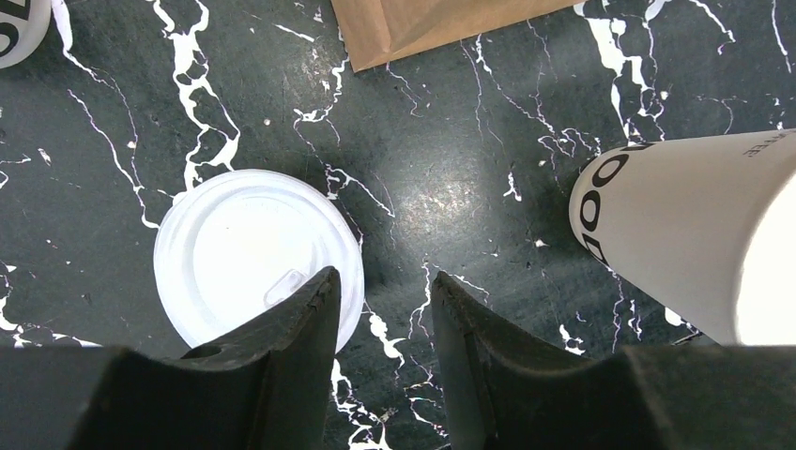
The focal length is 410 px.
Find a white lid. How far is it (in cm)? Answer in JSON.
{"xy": [252, 232], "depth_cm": 18.5}
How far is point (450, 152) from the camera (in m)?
0.200
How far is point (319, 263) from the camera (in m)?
0.191
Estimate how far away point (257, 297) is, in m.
0.193
